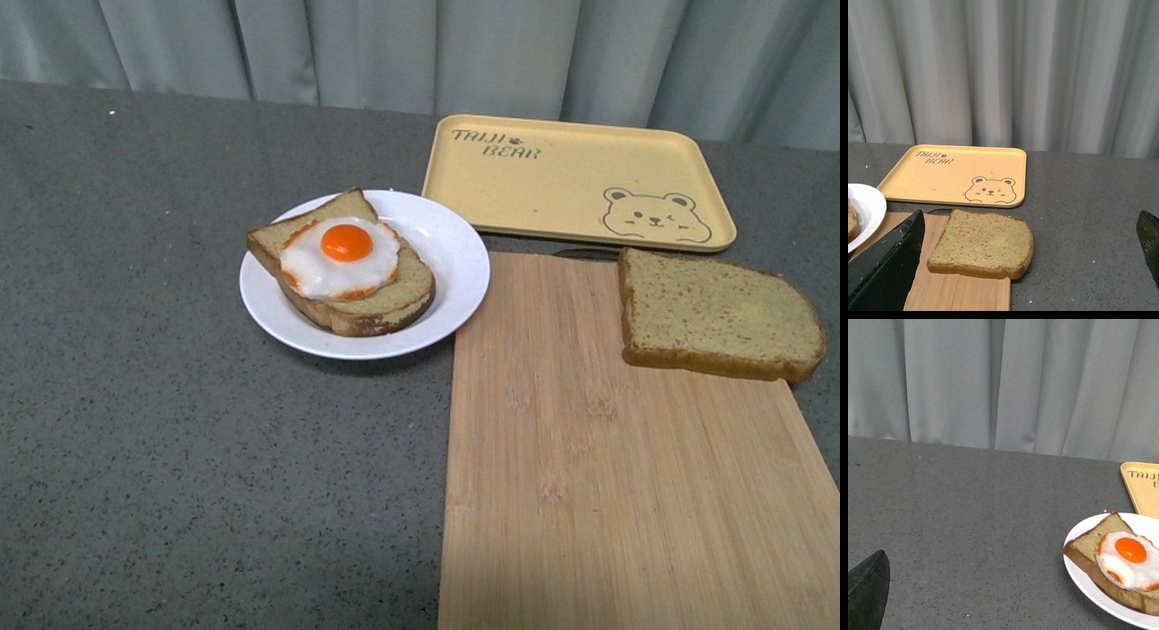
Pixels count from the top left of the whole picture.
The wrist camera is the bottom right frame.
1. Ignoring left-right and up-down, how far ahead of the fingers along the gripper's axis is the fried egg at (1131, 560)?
Approx. 24.8 cm.
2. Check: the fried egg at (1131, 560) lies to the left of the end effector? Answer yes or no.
No.
